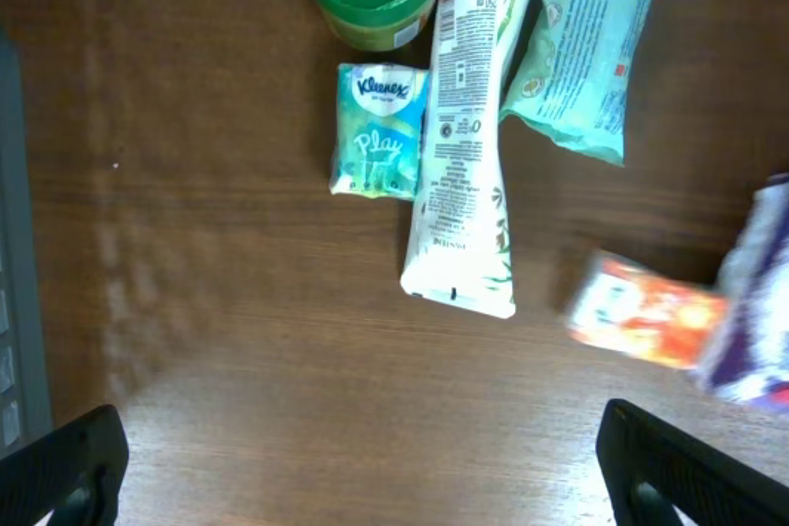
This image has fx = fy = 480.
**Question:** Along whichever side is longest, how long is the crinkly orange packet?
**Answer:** 7.7 cm.

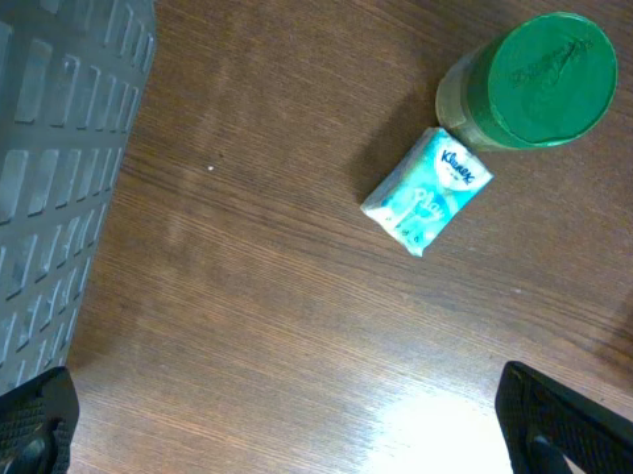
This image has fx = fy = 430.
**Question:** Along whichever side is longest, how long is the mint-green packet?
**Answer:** 7.3 cm.

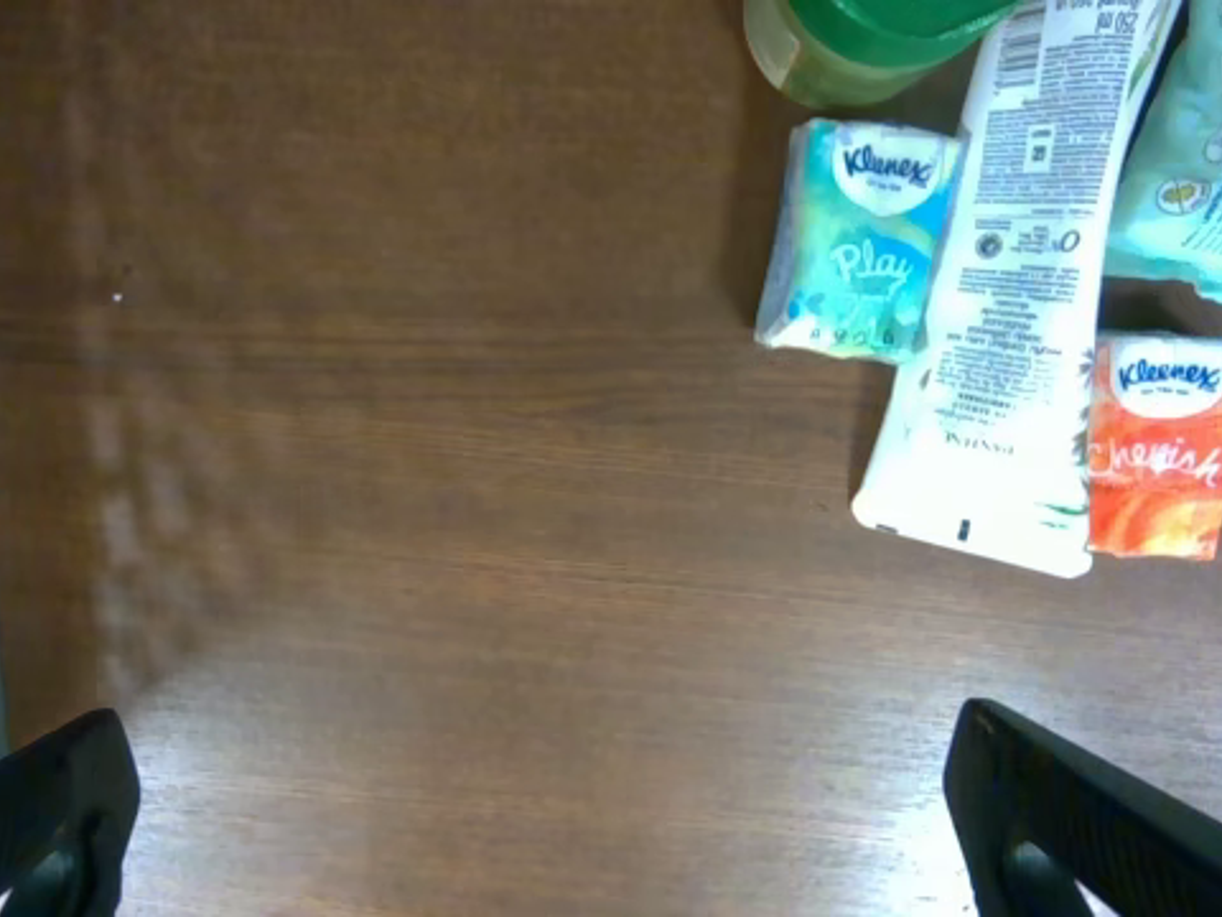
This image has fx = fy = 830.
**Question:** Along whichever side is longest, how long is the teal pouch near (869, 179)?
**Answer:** 7.3 cm.

